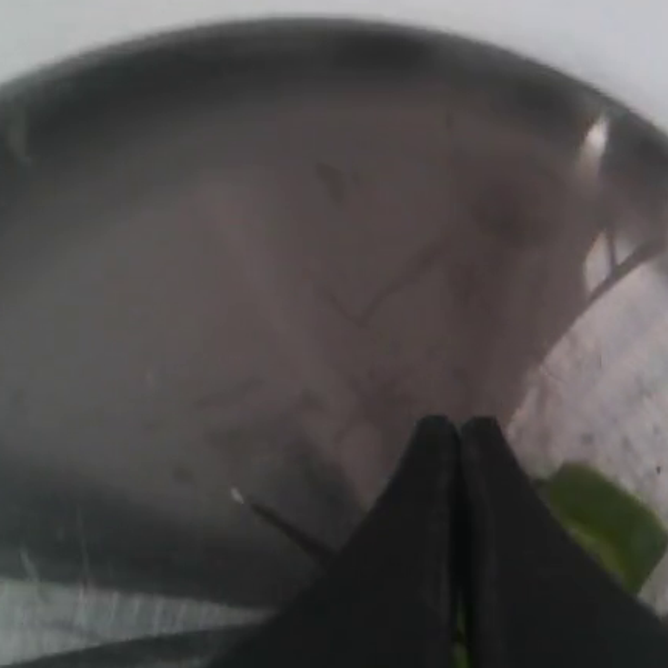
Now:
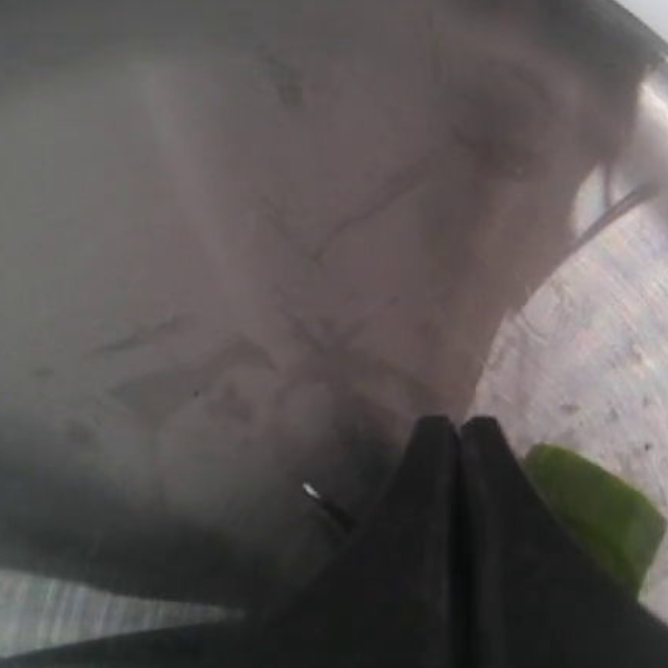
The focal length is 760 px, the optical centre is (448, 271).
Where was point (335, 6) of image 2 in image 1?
[370, 120]
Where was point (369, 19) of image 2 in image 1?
[398, 127]
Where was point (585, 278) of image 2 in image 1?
[596, 328]
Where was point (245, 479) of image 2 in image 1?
[316, 504]
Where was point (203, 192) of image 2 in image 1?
[274, 277]
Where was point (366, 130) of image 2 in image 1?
[400, 217]
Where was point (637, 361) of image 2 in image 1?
[647, 396]
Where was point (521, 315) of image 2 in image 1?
[542, 363]
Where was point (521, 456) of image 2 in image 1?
[543, 480]
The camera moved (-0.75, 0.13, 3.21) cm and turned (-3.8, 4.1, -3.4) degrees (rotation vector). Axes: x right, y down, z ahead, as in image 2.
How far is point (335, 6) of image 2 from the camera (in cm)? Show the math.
Same point in image 1: (370, 120)
Lens distortion: small
Corrected for the turn = (370, 120) rotated by (3.8, -4.1, 3.4) degrees = (324, 59)
Shift in y = 59 - 6 = 53 px
Pixels from centre = 59 - 271 = -212 px
Depth = (focal length * move down - pixels from centre * move ahead) / shift = (760 * 0.13 - (-212) * 3.21) / 53 = (98.8 - (-680.52)) / 53 = 779.32 / 53 = 14.7 cm
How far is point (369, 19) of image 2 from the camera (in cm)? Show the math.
Same point in image 1: (398, 127)
Lens distortion: small
Corrected for the turn = (398, 127) rotated by (3.8, -4.1, 3.4) degrees = (352, 68)
Shift in y = 68 - 19 = 49 px
Pixels from centre = 68 - 271 = -203 px
Depth = (focal length * move down - pixels from centre * move ahead) / shift = (760 * 0.13 - (-203) * 3.21) / 49 = (98.8 - (-651.63)) / 49 = 750.43 / 49 = 15.3 cm
